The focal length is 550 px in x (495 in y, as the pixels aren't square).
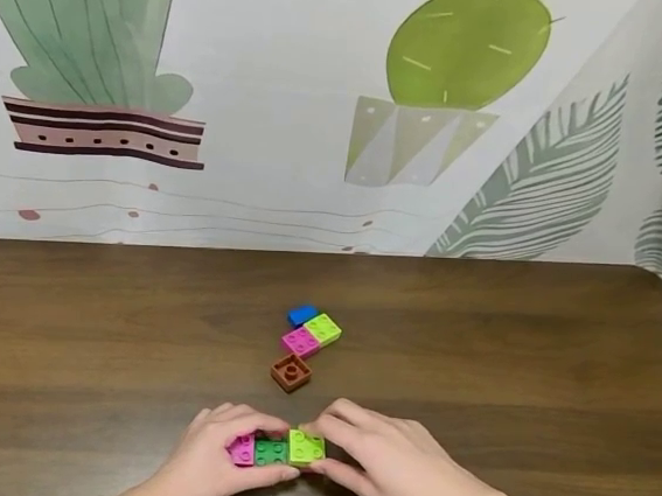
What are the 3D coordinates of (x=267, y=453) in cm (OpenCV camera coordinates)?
(-6.0, 22.1, 51.5)

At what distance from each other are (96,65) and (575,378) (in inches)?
24.08

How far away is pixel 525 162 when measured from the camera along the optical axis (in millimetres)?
607

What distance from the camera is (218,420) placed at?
0.484 meters

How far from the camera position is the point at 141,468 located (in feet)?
1.652

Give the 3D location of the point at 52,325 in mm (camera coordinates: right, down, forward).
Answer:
(-322, 100, 591)

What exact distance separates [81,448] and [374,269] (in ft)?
1.400

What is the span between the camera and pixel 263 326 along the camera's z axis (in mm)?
642

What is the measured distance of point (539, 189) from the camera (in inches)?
25.64

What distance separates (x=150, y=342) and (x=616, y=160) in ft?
1.751

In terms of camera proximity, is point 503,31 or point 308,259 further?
point 308,259

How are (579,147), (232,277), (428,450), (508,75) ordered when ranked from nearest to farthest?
(428,450) < (508,75) < (579,147) < (232,277)

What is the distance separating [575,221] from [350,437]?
1.372ft

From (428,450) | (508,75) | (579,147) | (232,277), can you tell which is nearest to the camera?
(428,450)

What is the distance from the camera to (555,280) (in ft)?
2.508

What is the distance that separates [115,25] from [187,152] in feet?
0.492

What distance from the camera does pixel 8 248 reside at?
0.659m

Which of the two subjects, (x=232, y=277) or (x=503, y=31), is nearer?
(x=503, y=31)

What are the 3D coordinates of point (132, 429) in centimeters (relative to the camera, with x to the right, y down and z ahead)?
(-20.0, 20.6, 52.4)

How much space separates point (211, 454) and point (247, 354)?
0.549 feet

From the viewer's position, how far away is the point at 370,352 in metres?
0.643

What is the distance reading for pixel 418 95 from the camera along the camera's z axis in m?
0.504
